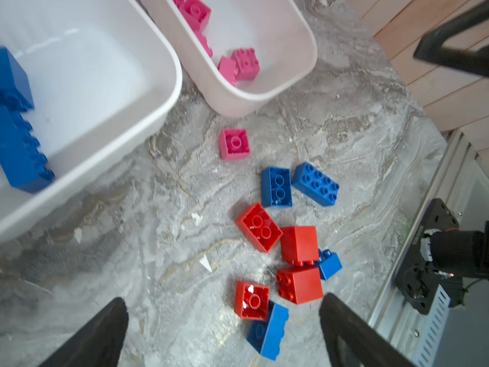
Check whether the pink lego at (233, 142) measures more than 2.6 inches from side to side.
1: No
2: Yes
1
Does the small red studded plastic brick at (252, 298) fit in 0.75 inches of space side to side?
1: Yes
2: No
2
